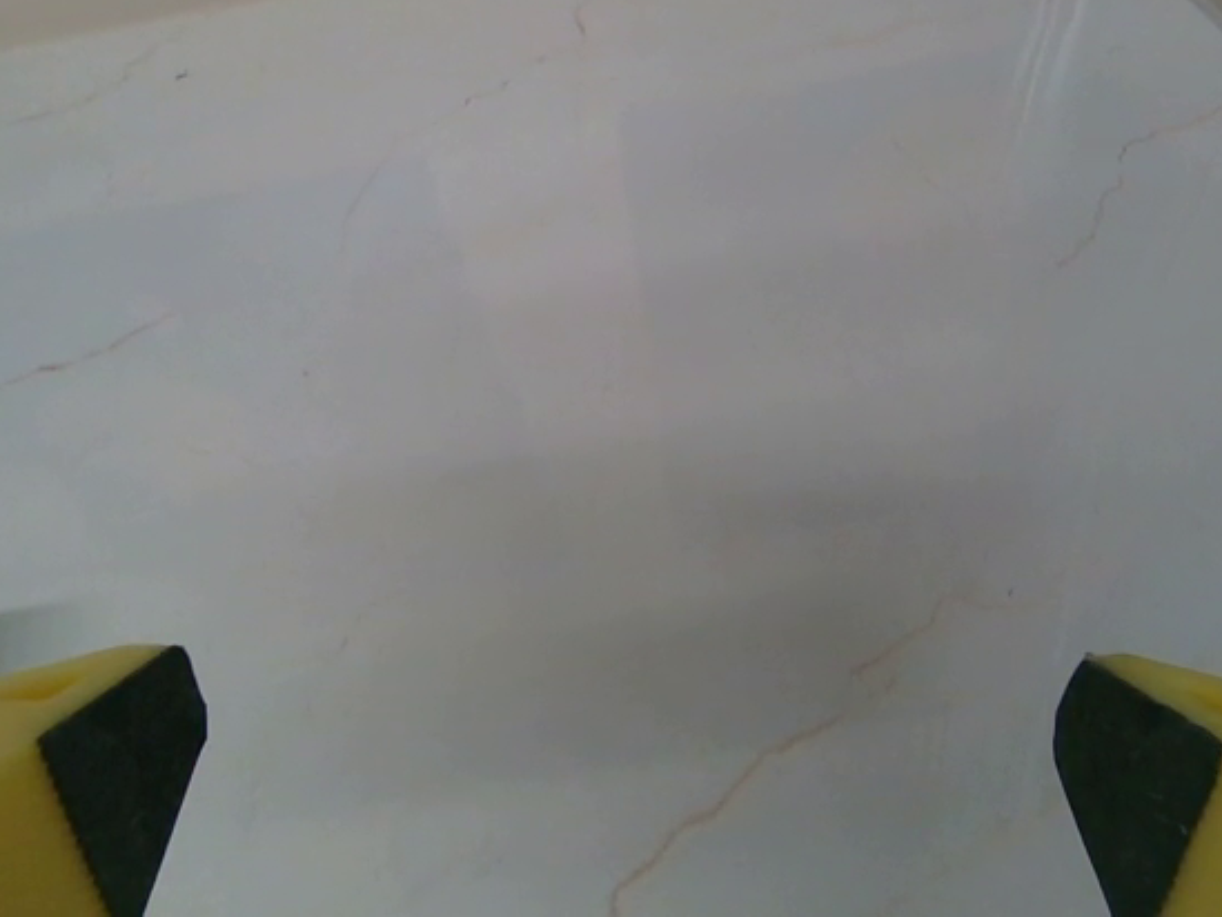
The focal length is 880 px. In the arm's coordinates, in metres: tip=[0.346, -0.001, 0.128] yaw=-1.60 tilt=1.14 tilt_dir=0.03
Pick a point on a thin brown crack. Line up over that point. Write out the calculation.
Thin brown crack: pixel (56, 366)
Where the gripper would land: (685, 878)
Gap right in the image ≈ -0.212 m
Gap up in the image ≈ 0.156 m
Image right, in the arm's axes = (cos(yaw), sin(yaw)) = (cos(-1.60), sin(-1.60)) = (-0.029, -1.000)
Image up, in the arm's axes = (-sin(yaw), cos(yaw)) = (1.000, -0.029)
Move = gap right × image right + gap up × image up = -0.212 × (-0.029, -1.000) + 0.156 × (1.000, -0.029) = (0.162, 0.207) m
Goal = tip + move = (0.346, -0.001) + (0.162, 0.207) = (0.508, 0.206) m
Length of the move = √(0.162² + 0.207²) = 0.263 m
Lined up before the move (within 0.02 m)? 0.263 ≥ 0.02, so no
